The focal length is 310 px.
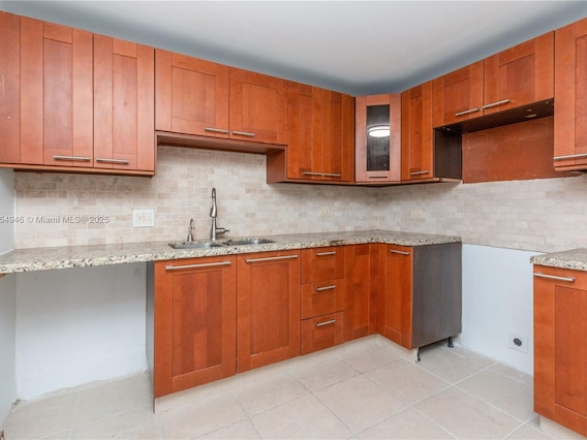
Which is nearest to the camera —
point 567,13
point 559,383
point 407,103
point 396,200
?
point 559,383

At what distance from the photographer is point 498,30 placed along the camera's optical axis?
6.46 feet

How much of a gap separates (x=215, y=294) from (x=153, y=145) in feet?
3.34

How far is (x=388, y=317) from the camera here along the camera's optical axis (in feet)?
8.20

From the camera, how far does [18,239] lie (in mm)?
1953

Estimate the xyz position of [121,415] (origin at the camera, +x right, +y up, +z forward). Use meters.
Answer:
(-0.98, -1.12, 1.83)

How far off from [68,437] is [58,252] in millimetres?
969

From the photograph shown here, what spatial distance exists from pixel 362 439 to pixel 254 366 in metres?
0.82

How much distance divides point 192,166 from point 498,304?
259 centimetres

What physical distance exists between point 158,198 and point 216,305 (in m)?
0.92

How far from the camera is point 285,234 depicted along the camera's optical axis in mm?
2822

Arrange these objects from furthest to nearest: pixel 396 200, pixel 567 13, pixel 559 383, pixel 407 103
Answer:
pixel 396 200 > pixel 407 103 > pixel 567 13 > pixel 559 383

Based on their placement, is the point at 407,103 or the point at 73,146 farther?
the point at 407,103

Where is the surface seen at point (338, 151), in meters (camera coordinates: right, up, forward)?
(0.40, 0.60, 2.71)

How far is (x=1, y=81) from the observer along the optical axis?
5.50 feet

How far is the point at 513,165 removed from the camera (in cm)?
226

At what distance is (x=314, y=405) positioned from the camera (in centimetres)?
188

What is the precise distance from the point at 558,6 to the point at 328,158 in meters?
1.69

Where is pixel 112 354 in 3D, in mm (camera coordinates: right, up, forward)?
(-1249, -932, 2217)

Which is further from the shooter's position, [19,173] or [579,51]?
[19,173]

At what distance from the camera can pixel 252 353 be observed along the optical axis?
6.90ft

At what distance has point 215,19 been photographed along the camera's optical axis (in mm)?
1930
